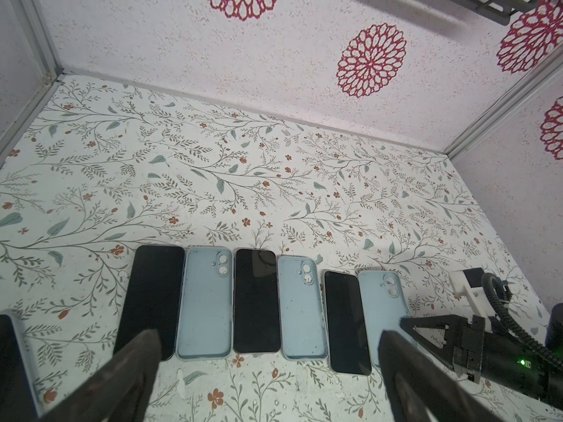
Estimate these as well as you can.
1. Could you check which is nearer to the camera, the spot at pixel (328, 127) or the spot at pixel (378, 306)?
The spot at pixel (378, 306).
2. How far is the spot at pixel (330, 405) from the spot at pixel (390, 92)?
71.8 cm.
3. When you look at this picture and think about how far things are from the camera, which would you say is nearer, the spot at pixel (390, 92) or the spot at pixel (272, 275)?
The spot at pixel (272, 275).
